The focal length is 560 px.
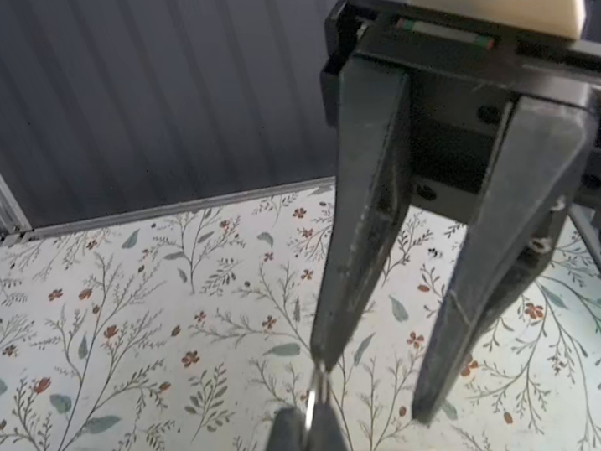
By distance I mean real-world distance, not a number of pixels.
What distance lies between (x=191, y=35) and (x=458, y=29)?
543 millimetres

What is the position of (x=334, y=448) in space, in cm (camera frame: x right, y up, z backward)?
(0.5, -2.9, -8.8)

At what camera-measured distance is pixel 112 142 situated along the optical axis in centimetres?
75.4

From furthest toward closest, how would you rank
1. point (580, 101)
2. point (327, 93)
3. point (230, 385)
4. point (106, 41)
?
point (106, 41)
point (230, 385)
point (327, 93)
point (580, 101)

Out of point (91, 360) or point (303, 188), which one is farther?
point (303, 188)

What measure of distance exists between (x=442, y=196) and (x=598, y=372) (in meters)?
0.33

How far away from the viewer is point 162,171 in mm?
781

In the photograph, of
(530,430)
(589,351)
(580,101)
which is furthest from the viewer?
(589,351)

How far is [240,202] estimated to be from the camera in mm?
711

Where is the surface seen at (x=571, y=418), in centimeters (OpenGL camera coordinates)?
(19.6, -12.6, -44.0)

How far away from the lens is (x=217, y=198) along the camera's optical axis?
73.9 cm

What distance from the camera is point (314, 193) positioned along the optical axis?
692 millimetres

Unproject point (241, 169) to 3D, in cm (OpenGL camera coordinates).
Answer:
(-8.1, 7.6, -77.3)

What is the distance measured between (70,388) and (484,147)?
50.8 centimetres

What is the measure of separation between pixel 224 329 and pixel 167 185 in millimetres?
285

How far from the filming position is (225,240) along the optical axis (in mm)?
667

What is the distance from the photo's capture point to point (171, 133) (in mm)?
740

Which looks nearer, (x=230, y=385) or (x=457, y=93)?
(x=457, y=93)

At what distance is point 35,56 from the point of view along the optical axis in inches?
26.61

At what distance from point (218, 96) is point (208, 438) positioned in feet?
1.23

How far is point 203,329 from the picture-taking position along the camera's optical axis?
58.3 cm

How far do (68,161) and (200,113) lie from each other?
0.21 m

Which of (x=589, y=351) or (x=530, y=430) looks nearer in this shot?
(x=530, y=430)
